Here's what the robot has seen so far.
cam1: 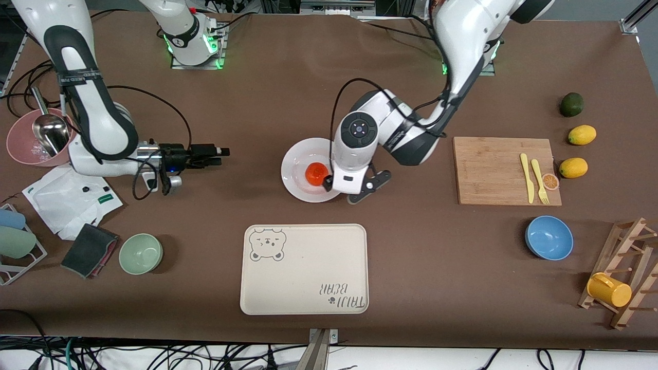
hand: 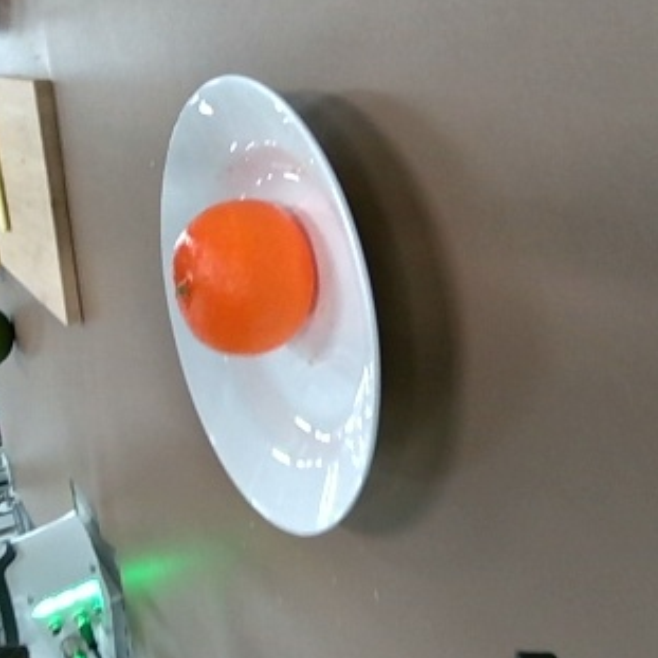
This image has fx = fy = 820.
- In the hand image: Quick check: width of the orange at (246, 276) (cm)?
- About 6.8 cm.
